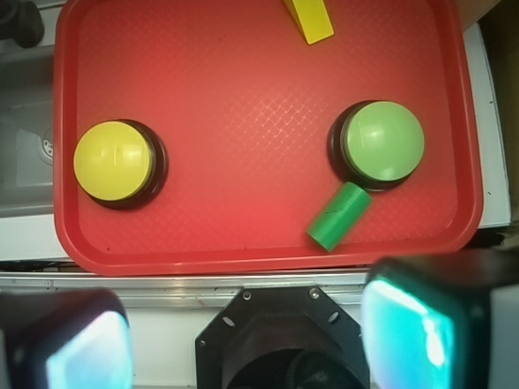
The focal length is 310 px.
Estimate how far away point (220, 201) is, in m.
0.303
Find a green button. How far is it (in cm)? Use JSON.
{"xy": [382, 141], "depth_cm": 27.2}
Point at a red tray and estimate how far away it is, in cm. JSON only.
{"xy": [228, 89], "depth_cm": 31.0}
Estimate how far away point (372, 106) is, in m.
0.274
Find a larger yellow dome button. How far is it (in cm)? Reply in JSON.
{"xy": [115, 161], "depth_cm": 27.3}
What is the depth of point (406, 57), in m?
0.312
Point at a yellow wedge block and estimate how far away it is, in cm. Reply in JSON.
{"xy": [309, 6], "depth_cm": 30.2}
